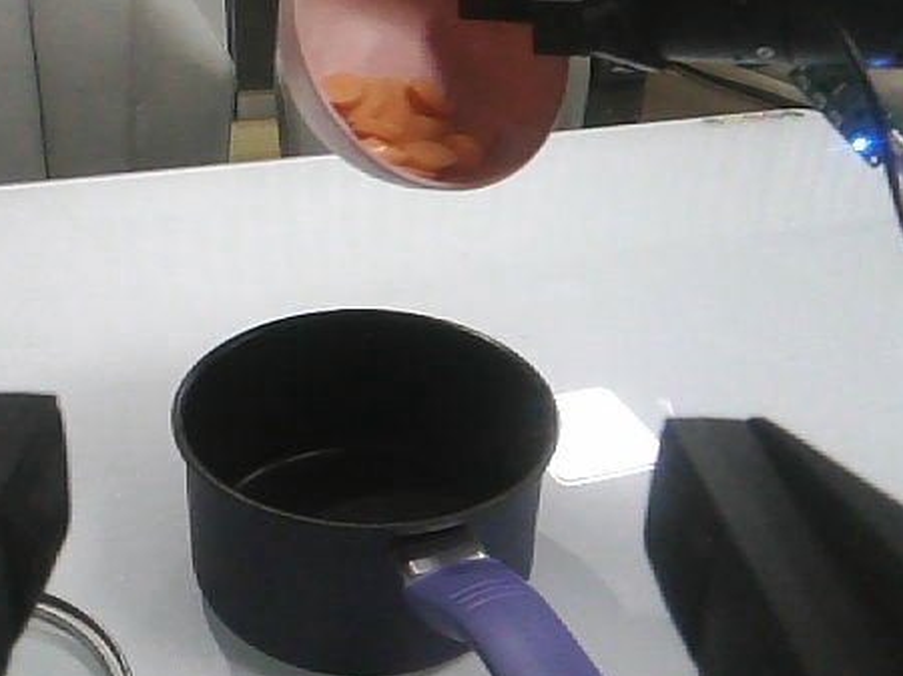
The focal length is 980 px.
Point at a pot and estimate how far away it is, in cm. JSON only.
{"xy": [368, 446], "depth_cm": 53.0}
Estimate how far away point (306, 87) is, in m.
0.363
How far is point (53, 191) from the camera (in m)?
0.895
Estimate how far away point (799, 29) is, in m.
0.349
